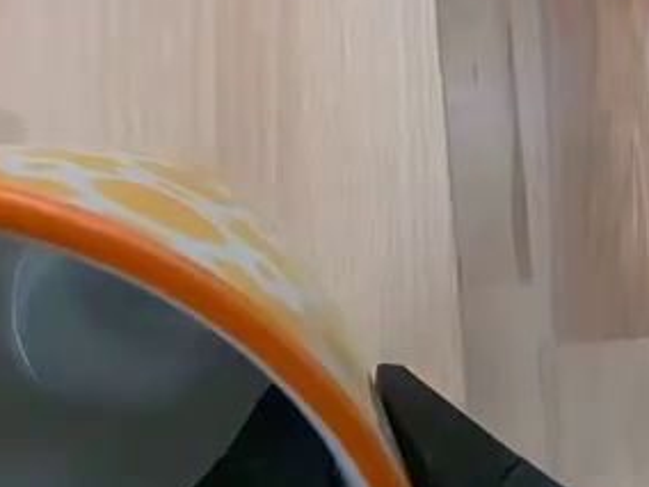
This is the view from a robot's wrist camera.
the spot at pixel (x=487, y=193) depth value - 25.7 cm
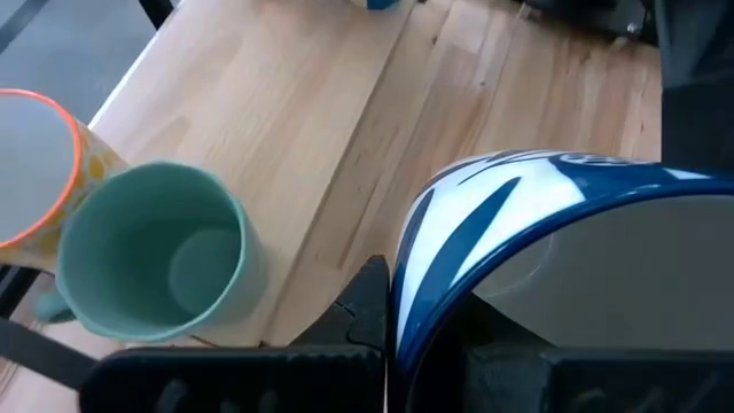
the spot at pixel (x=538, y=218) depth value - 6.6 cm
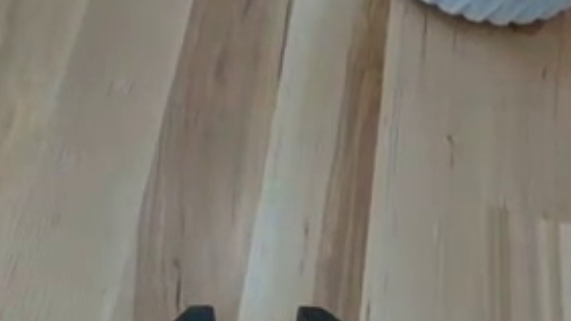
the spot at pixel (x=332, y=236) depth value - 25.7 cm
